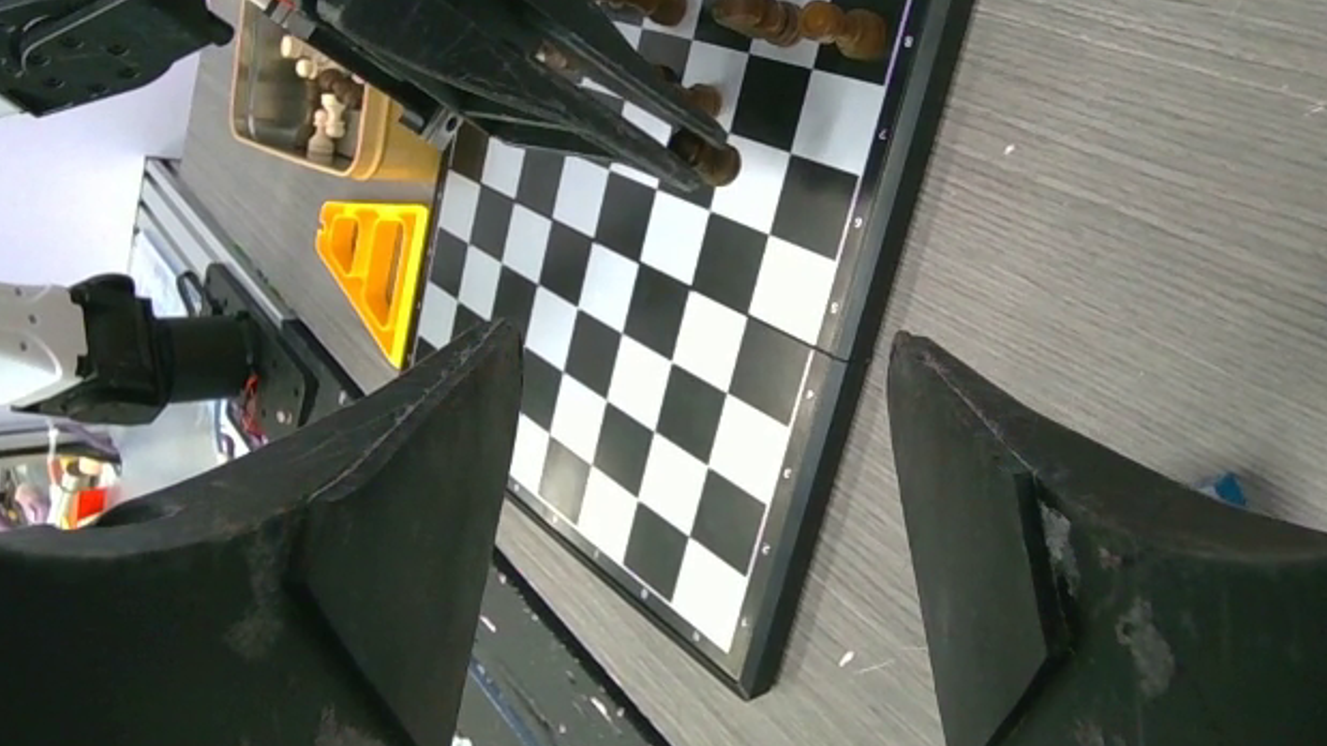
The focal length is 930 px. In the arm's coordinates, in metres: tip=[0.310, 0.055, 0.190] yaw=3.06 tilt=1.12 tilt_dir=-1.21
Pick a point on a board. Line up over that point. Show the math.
Board: at (689, 301)
Spot straight below the gripper: (1091, 333)
Offset right in the image ≈ -0.156 m
Offset up in the image ≈ 0.010 m
Image right, in the arm's axes = (cos(yaw), sin(yaw)) = (cos(3.06), sin(3.06)) = (-0.997, 0.082)
Image up, in the arm's axes = (-sin(yaw), cos(yaw)) = (-0.082, -0.997)
Move = offset right · image right + offset up · image up = -0.156 · (-0.997, 0.082) + 0.010 · (-0.082, -0.997) = (0.155, -0.023) m
Goal = tip + move = (0.310, 0.055) + (0.155, -0.023) = (0.465, 0.032) m
Length of the move = √(0.155² + (-0.023)²) = 0.157 m
Lined up to begin with (within 0.02 m)? 0.157 ≥ 0.02, so no
